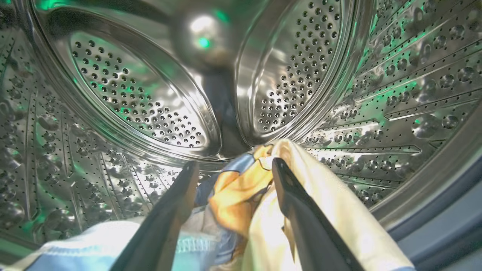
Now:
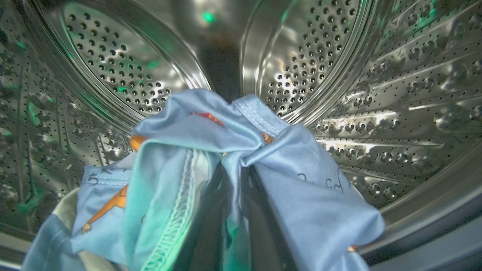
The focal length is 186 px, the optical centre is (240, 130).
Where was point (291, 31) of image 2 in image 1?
[280, 52]
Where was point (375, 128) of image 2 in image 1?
[361, 138]
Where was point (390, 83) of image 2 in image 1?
[371, 97]
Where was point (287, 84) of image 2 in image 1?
[278, 100]
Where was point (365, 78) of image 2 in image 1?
[349, 93]
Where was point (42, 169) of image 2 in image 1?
[48, 187]
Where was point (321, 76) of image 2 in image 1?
[309, 92]
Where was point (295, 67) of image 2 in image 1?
[285, 84]
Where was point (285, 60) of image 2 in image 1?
[276, 78]
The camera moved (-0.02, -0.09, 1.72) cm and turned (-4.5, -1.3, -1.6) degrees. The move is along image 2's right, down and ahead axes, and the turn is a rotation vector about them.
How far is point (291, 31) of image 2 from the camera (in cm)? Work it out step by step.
Same point in image 1: (280, 52)
Lens distortion: small
Corrected for the turn = (280, 52) rotated by (4.5, 1.3, 1.6) degrees = (288, 35)
Shift in y = 35 - 31 = 4 px, too small to triangulate
Estimated depth ≈ 29.2 cm
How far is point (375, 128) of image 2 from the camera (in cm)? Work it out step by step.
Same point in image 1: (361, 138)
Lens distortion: small
Corrected for the turn = (361, 138) rotated by (4.5, 1.3, 1.6) degrees = (367, 127)
Shift in x = 367 - 375 = -8 px, too small to triangulate
Estimated depth ≈ 25.2 cm
